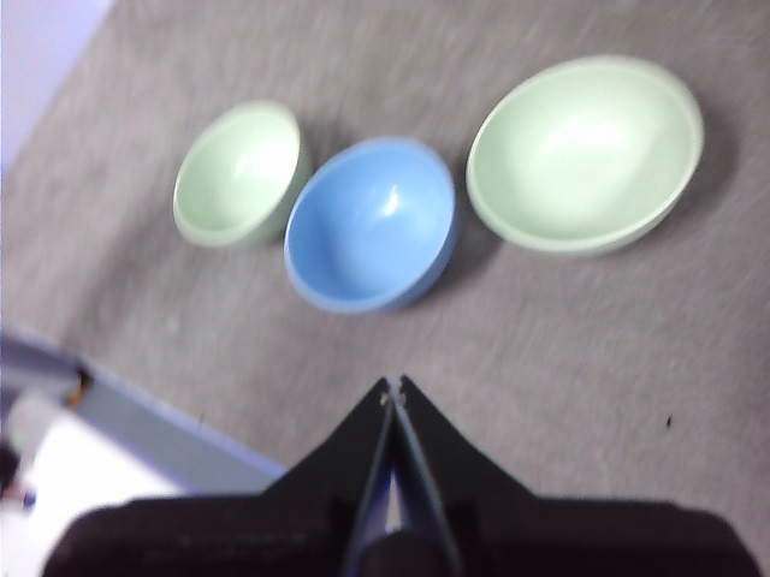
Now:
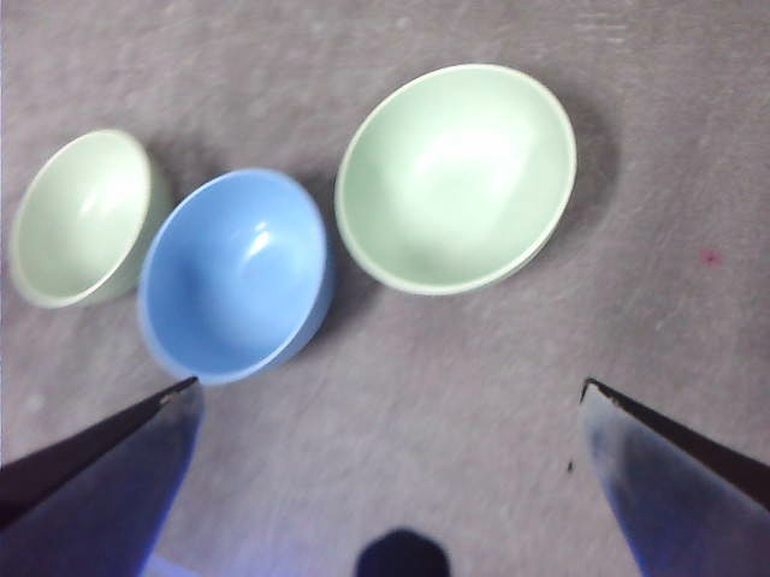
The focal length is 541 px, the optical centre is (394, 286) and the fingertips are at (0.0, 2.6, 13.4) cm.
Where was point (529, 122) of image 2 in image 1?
[653, 115]
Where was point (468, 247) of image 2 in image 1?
[585, 219]
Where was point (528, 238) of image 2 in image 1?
[648, 209]
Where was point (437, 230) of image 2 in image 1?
[556, 202]
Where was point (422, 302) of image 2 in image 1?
[535, 268]
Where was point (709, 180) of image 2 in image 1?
out of view
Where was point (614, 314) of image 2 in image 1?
[725, 291]
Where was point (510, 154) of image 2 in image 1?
[632, 143]
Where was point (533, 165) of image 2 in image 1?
[654, 153]
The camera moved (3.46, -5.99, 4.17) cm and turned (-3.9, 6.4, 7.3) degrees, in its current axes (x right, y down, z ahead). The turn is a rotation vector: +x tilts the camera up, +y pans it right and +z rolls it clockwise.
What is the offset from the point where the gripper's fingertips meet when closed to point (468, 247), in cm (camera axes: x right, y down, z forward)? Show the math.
Same point in image 1: (585, 219)
Lens distortion: small
Without the rotation = (585, 219) rotated by (3.9, -6.4, -7.3) degrees = (509, 164)
Parallax in y = 164 - 247 = -83 px
Pixels from centre = 164 - 286 = -122 px
Depth = (focal length * move down - pixels from centre * move ahead) / parallax = (541 * (-5.99) - (-122) * 4.17) / (-83) = (-3240.59 - (-508.74)) / (-83) = -2731.85 / (-83) = 32.9 cm
Right of the camera = (x - centre x) * depth / focal length = (468 - 394) * 32.9 / 541 = 4.5 cm
Down from the camera = (y - centre y) * depth / focal length = (247 - 286) * 32.9 / 541 = -2.4 cm
From the fingertips = (right, down, depth) - fingertips = (4.5, -2.4, 32.9) - (0.0, 2.6, 13.4) = (4.5, -5.0, 19.5) cm
Is that point where the fingertips would close? no
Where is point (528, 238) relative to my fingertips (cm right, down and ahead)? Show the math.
Same point in image 1: (648, 209)
Lens distortion: small
Without the rotation = (648, 209) rotated by (3.9, -6.4, -7.3) degrees = (567, 148)
Parallax in y = 148 - 238 = -90 px
Pixels from centre = 148 - 286 = -138 px
Depth = (focal length * move down - pixels from centre * move ahead) / parallax = (541 * (-5.99) - (-138) * 4.17) / (-90) = (-3240.59 - (-575.46)) / (-90) = -2665.13 / (-90) = 29.6 cm
Right of the camera = (x - centre x) * depth / focal length = (528 - 394) * 29.6 / 541 = 7.3 cm
Down from the camera = (y - centre y) * depth / focal length = (238 - 286) * 29.6 / 541 = -2.6 cm
From the fingertips = (right, down, depth) - fingertips = (7.3, -2.6, 29.6) - (0.0, 2.6, 13.4) = (7.3, -5.2, 16.2) cm
Is that point where the fingertips would close? no
